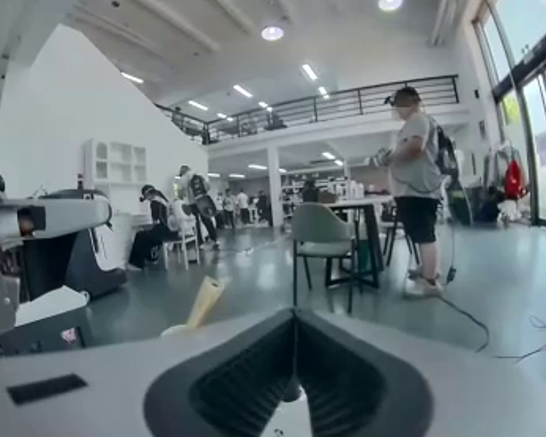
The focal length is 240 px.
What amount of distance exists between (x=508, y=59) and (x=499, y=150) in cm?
172.4

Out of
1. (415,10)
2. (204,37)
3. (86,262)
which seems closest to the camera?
(86,262)

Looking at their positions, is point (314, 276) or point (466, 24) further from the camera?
point (466, 24)

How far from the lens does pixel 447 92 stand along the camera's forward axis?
4.627 m

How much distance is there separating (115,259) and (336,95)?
620.0 cm

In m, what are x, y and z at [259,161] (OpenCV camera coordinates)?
(-0.413, -1.669, 6.909)

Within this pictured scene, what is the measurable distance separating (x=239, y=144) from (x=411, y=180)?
225.89 inches

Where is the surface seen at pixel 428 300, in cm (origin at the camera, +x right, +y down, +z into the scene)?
(115.0, 65.3, 155.5)

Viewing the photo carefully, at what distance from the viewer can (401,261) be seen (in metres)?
2.539

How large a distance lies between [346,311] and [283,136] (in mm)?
5414

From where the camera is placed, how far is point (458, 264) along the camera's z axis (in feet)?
6.884

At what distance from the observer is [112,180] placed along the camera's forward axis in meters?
3.209

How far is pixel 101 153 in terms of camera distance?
3060 mm

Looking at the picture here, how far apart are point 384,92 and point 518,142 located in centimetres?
355.0

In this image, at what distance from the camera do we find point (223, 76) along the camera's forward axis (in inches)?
271.67

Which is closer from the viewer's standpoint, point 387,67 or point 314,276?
point 314,276

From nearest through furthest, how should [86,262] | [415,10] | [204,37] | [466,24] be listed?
[86,262]
[466,24]
[415,10]
[204,37]

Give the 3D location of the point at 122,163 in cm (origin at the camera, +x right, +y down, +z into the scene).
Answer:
(-234.4, -79.3, 336.1)

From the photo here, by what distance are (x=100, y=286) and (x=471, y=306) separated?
3.130 m

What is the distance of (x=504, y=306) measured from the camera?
1.152m

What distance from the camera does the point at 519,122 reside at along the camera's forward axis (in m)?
2.662

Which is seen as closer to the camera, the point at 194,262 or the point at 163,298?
the point at 163,298

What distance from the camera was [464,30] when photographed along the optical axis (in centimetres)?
328.4
